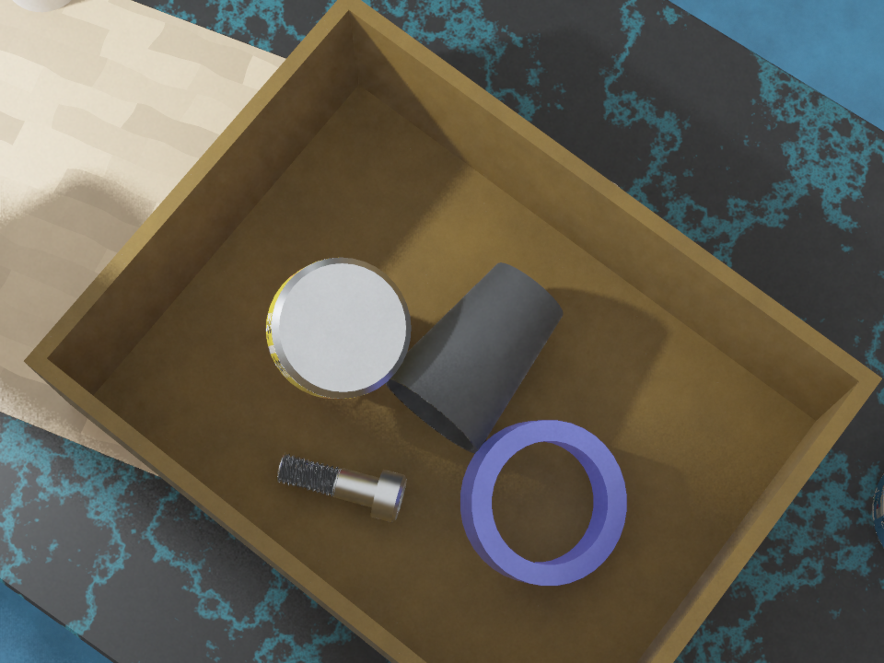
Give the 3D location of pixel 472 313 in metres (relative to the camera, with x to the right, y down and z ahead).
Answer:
(0.019, -0.011, 1.023)

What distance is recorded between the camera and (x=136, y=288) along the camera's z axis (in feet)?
3.338

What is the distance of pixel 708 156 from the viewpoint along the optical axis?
3.687 feet

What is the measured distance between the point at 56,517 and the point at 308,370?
0.692 ft

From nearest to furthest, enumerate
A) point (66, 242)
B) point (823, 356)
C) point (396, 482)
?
point (823, 356), point (396, 482), point (66, 242)

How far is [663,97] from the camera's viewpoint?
3.722 ft

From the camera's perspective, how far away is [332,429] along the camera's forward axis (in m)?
1.072

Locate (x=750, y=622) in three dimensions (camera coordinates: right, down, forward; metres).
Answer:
(0.196, 0.184, 1.045)

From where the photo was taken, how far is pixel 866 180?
3.671ft

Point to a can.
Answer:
(338,329)

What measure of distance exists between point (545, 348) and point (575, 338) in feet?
0.070

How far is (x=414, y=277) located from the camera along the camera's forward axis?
109.7cm

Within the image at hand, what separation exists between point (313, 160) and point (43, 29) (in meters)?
0.213

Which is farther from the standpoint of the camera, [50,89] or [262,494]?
[50,89]

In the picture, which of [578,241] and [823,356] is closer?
[823,356]

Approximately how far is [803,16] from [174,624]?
1.366 m

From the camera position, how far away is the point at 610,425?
1071 mm

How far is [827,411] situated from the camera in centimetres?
103.5
